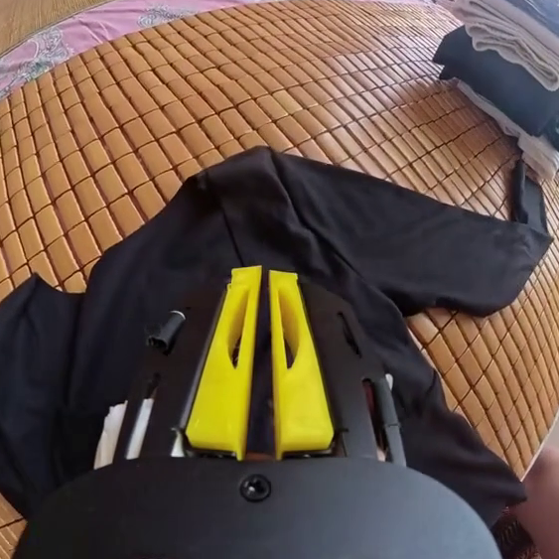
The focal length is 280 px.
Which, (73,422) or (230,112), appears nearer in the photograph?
(73,422)

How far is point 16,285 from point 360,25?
70.0 cm

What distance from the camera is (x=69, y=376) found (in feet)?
0.624

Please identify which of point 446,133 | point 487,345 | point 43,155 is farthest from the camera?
point 446,133

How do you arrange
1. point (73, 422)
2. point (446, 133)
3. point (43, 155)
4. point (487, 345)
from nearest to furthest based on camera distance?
point (73, 422), point (43, 155), point (487, 345), point (446, 133)

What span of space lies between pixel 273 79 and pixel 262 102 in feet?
0.172

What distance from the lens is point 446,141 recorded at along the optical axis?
0.354m

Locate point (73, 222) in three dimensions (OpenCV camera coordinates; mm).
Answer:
(-199, -53, 223)

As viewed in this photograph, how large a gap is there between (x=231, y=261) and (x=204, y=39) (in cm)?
35.5

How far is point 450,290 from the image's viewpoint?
0.271m

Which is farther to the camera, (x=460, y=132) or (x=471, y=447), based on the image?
(x=460, y=132)

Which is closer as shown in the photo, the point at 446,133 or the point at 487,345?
the point at 487,345

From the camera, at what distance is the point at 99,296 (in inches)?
8.37

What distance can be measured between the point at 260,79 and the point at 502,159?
442 mm

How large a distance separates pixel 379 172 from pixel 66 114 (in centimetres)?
39.6

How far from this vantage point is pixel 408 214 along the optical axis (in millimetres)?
283

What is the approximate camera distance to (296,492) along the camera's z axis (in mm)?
46

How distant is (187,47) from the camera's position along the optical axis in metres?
0.303

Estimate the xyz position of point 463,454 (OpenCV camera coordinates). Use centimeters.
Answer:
(20.4, 19.3, 23.6)

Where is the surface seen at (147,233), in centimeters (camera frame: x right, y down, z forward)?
(-11.9, -4.0, 23.2)

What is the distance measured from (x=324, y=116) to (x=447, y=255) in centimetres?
22.1

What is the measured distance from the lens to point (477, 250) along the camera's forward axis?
0.971ft

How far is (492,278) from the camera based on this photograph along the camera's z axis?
0.293 meters
